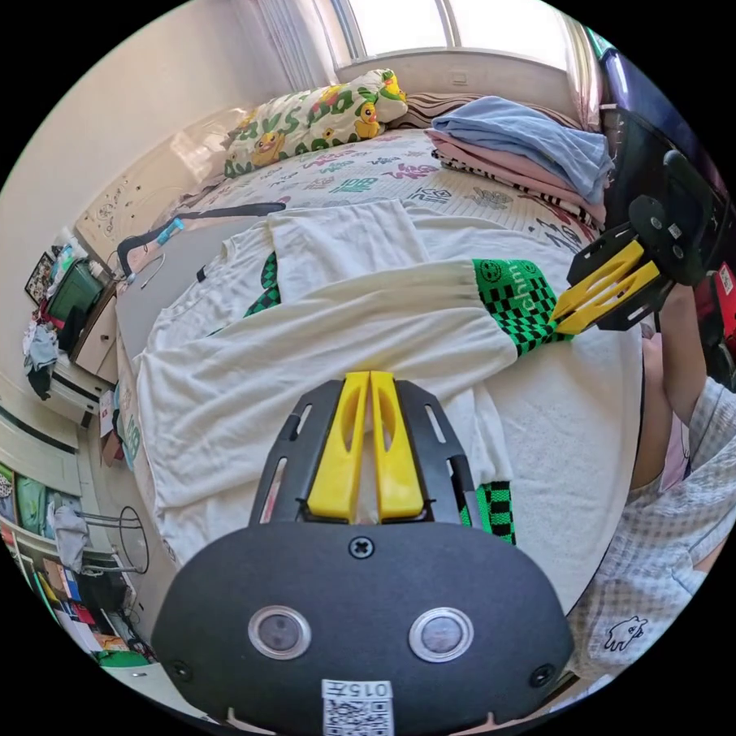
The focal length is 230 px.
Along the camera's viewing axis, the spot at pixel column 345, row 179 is 56.8 cm out.
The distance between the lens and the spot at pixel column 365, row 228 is 35.6 cm.
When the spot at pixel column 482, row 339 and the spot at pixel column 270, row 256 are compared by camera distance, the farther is the spot at pixel column 270, row 256.
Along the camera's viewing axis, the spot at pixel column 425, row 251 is 29.6 cm out.
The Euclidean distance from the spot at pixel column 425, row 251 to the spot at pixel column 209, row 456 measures 40.2 cm.
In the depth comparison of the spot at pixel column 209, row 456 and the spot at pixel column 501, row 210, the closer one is the spot at pixel column 209, row 456.
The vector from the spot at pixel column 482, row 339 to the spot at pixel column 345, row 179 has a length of 70.2 cm.
